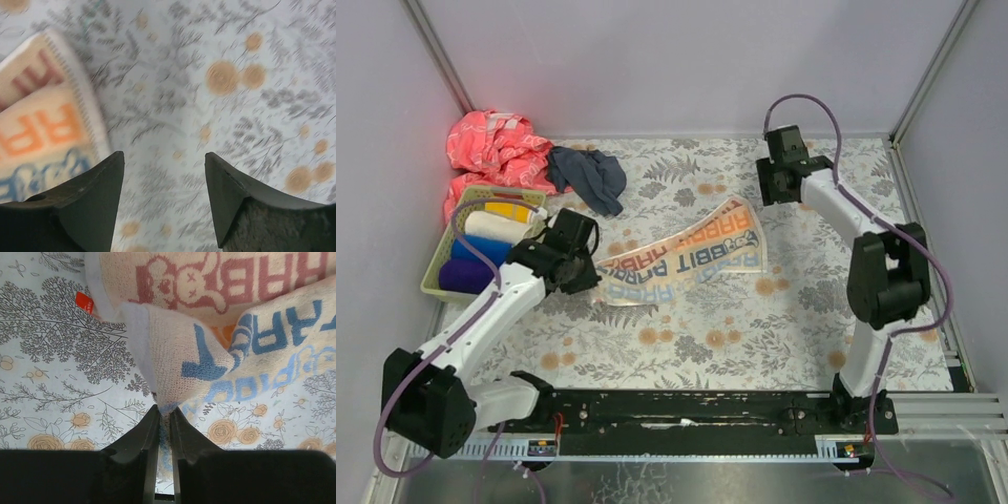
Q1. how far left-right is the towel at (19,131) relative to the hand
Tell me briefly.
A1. Probably 14.3 cm left.

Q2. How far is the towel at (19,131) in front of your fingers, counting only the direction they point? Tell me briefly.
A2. 5.7 cm ahead.

